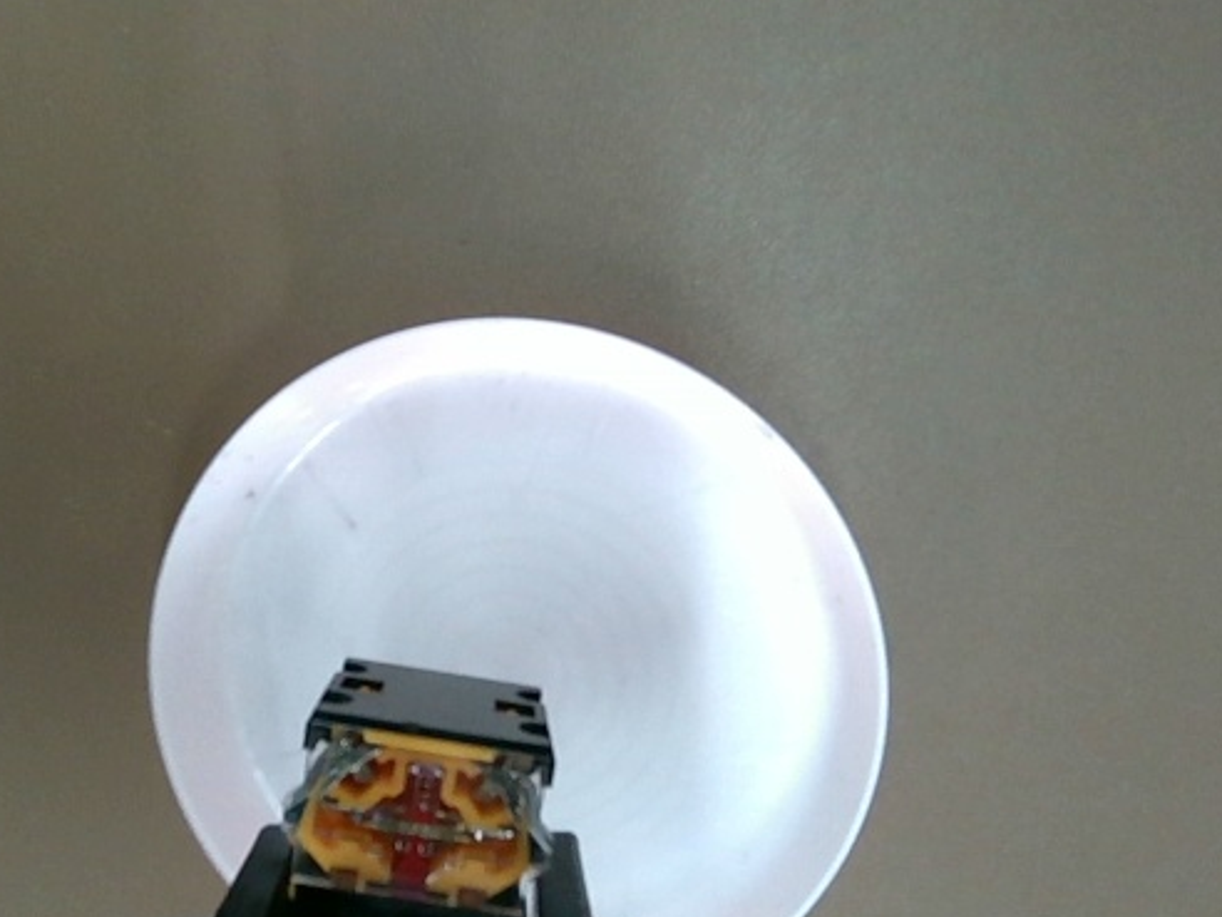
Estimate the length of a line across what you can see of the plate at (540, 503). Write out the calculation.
Actual span ≈ 18.2 cm
Edges: (168, 546), (884, 713)
Apparent span = √((884 - 168)² + (713 - 546)²) = 735 px
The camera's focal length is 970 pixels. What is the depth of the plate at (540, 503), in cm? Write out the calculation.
Distance from the camera = focal length · actual span / apparent span = 970 · 18.2 / 735 = 24.0 cm
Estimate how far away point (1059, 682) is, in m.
0.24
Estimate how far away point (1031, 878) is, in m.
0.25
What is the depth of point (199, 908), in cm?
28.8
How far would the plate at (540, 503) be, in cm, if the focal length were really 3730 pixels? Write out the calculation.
Distance from the camera = focal length · actual span / apparent span = 3730 · 18.2 / 735 = 92.4 cm
